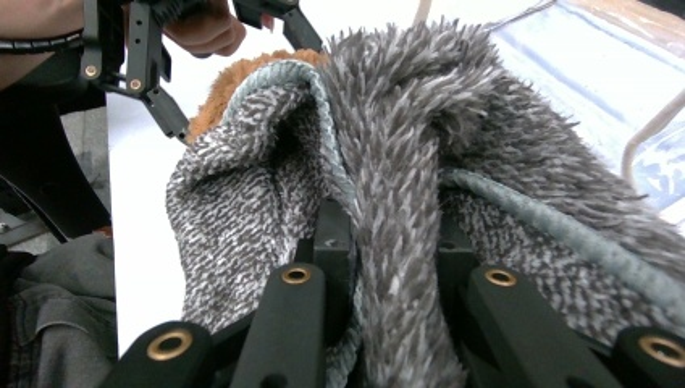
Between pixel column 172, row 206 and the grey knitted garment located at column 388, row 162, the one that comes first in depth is the grey knitted garment located at column 388, row 162.
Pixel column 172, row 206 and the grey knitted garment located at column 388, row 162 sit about 7 cm from each other.
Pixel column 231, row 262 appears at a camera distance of 10 cm.
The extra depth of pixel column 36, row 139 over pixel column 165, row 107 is 22 cm.
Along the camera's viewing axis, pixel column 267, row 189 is 11 cm out.
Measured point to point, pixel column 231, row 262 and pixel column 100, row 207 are 54 cm apart.
